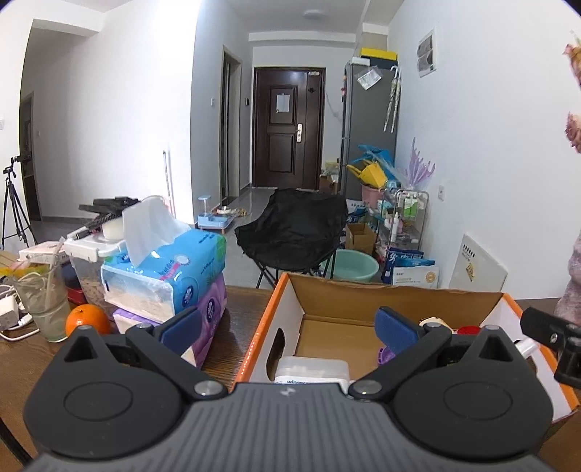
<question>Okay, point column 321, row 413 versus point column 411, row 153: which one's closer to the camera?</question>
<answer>Point column 321, row 413, I think.</answer>
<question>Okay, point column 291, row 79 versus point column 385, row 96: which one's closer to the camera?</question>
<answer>Point column 385, row 96, I think.</answer>
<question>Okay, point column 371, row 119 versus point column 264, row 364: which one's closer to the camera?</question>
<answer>Point column 264, row 364, I think.</answer>
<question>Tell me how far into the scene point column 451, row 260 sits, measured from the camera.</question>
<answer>Close to 132 centimeters.</answer>
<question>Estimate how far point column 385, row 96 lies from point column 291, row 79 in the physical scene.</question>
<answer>Somewhere around 208 centimeters.</answer>
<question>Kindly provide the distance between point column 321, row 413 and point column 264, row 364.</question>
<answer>approx 19 centimeters</answer>
